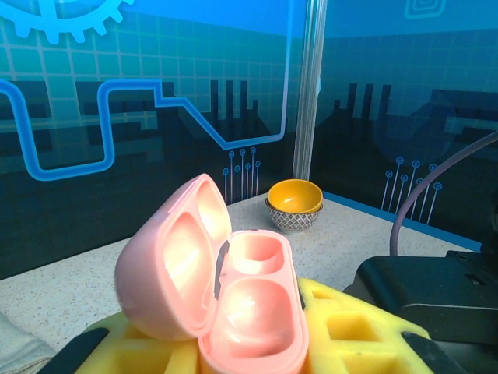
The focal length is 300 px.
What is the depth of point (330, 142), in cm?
84.8
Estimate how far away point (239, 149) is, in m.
0.747
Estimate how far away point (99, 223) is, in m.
0.552
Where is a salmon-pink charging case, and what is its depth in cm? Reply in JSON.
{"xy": [194, 278], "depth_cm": 6.5}
